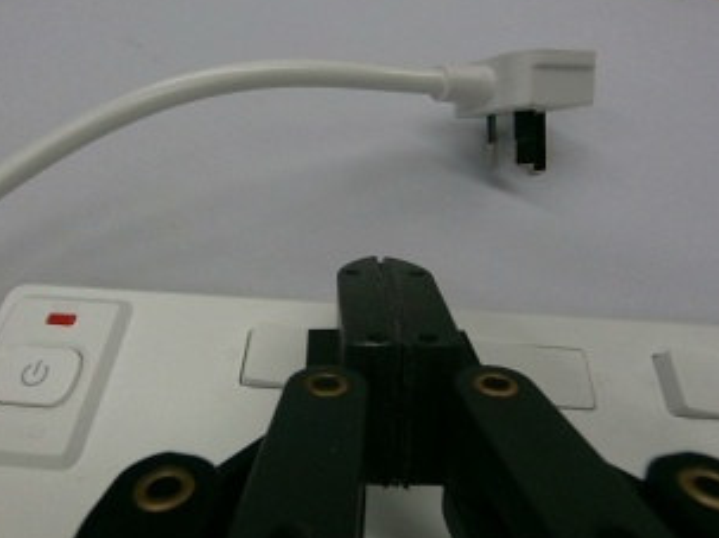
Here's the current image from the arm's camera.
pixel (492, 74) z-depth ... 15.7 cm
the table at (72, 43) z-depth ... 22.6 cm
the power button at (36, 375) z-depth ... 10.5 cm
